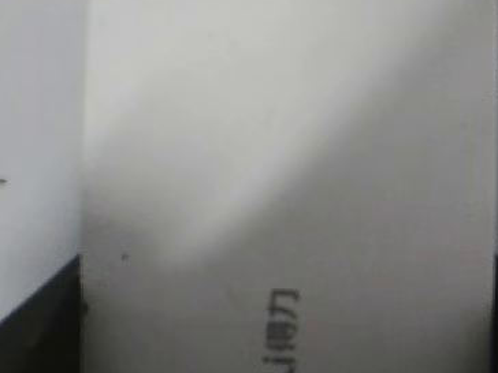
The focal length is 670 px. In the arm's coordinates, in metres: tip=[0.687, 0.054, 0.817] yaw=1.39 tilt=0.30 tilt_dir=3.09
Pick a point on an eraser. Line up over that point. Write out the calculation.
Eraser: at (285, 222)
Spot straight below the gripper: (281, 294)
Gap right in the image ~ 0.001 m
Gap up in the image ~ 0.018 m
Image right, in the arm's axes = (cos(yaw), sin(yaw)) = (cos(1.39), sin(1.39)) = (0.180, 0.984)
Image up, in the arm's axes = (-sin(yaw), cos(yaw)) = (-0.984, 0.180)
Move = gap right * image right + gap up * image up = 0.001 * (0.180, 0.984) + 0.018 * (-0.984, 0.180) = (-0.018, 0.004) m
New position = tip + move = (0.687, 0.054) + (-0.018, 0.004) = (0.669, 0.058) m
Distance to move = sqrt((-0.018)**2 + 0.004**2) = 0.018 m
Lined up before moving (within 0.02 m)? 0.018 < 0.02, so yes
